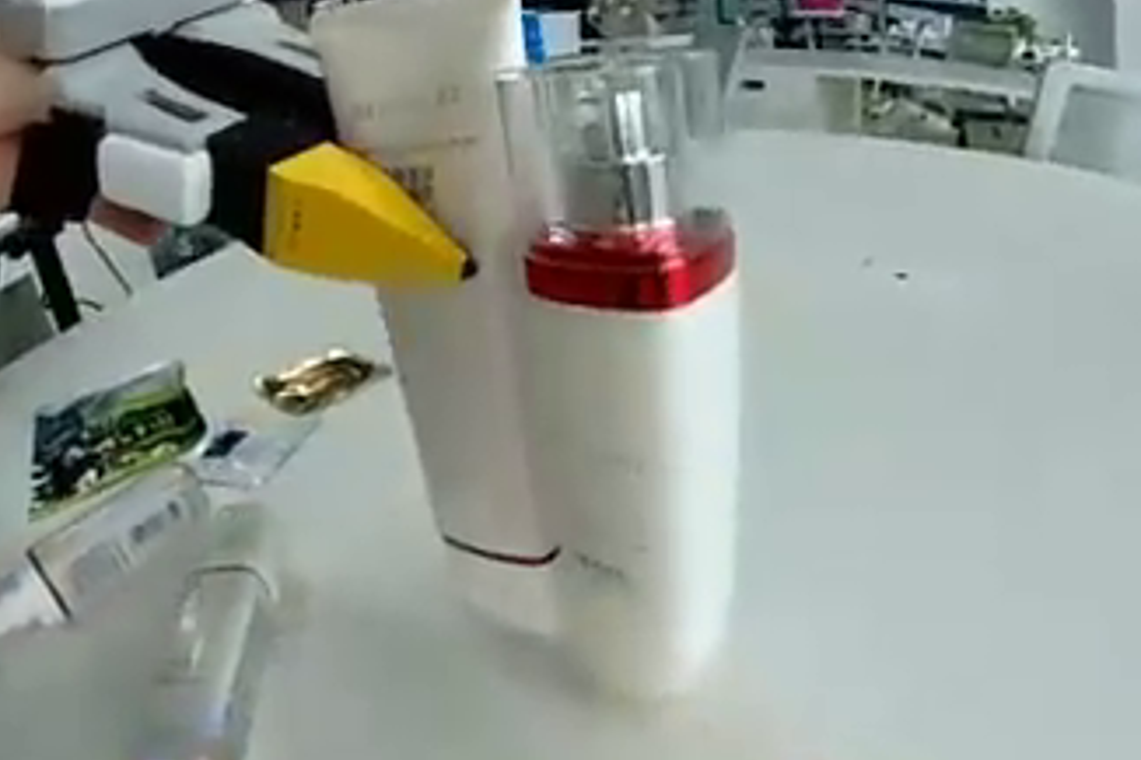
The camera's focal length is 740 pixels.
Q1. If you edit the photo so the white bottle near (628, 274) and the white tube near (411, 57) trade places, would the white tube then be on the left or right of the white bottle near (628, 274)?
A1. right

Q2. To approach the white tube from the side away from the white bottle near (628, 274), do I come in from the left or right, in the camera view?
A2. left

Q3. Which of the white bottle near (628, 274) or the white tube sits with a smaller gap to the image's lower border?
A3. the white bottle

